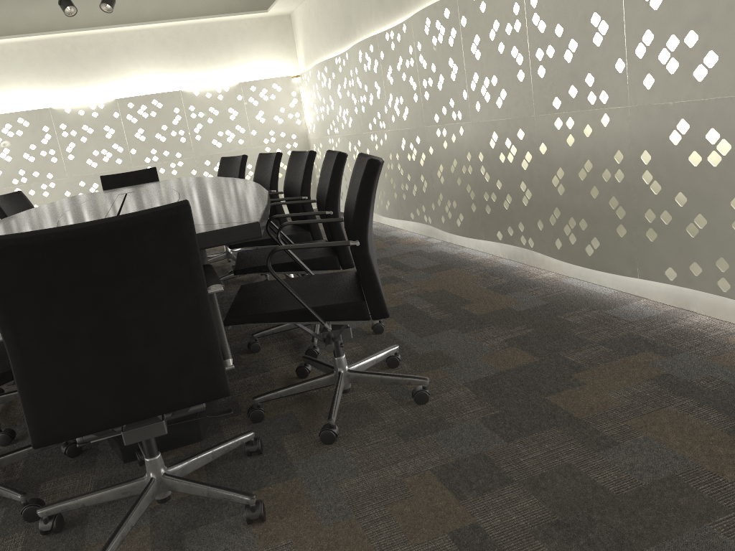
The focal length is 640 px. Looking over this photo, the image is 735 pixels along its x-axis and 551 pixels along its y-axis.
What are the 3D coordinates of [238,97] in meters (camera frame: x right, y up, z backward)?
(-1.33, 1.84, -6.55)

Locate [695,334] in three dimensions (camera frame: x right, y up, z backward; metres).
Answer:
(1.10, -0.20, -2.12)

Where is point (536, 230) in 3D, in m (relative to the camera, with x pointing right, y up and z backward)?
(0.81, 0.22, -3.06)

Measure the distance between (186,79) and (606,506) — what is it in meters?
6.04

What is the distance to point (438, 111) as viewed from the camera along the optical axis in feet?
12.4

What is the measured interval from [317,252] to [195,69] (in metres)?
4.57

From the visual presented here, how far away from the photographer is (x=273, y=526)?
1445 millimetres

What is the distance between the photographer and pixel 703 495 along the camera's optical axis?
1323 millimetres

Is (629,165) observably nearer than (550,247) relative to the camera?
Yes

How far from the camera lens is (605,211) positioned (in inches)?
100

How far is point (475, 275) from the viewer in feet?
10.8

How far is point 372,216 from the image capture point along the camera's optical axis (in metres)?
1.82

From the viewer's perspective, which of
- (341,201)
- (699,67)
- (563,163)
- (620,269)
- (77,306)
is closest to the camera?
(77,306)

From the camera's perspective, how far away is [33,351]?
129 centimetres

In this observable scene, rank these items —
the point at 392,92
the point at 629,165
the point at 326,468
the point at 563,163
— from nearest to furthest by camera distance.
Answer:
the point at 326,468, the point at 629,165, the point at 563,163, the point at 392,92

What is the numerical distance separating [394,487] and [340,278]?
28.8 inches

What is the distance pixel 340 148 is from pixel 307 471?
443cm

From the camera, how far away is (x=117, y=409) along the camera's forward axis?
1.34m

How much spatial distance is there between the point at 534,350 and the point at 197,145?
499cm

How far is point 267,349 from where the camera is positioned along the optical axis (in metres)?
2.64

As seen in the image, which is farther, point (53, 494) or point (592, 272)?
point (592, 272)

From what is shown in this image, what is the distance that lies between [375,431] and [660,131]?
4.60ft

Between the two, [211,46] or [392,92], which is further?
[211,46]
